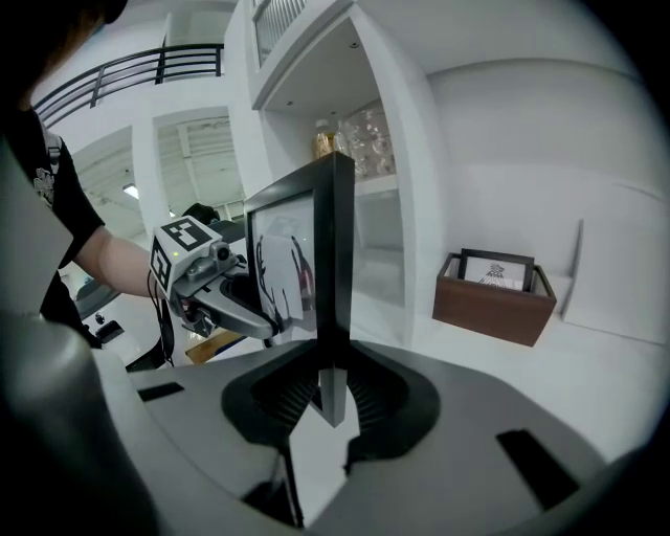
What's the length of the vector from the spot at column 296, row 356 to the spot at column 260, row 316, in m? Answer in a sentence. The estimated distance from the spot at column 260, row 316 to the spot at column 296, row 356 is 0.093 metres.
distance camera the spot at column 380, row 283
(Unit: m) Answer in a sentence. Looking through the camera, the spot at column 380, row 283 is about 0.426 metres away.
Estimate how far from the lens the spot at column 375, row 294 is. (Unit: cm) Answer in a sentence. From where the picture was taken, the spot at column 375, row 294 is about 38.5 centimetres away.
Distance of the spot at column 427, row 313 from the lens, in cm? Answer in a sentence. Looking through the camera, the spot at column 427, row 313 is about 25.2 centimetres away.
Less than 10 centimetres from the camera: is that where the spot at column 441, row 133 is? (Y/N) N.
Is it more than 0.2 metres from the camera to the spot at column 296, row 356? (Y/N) N.
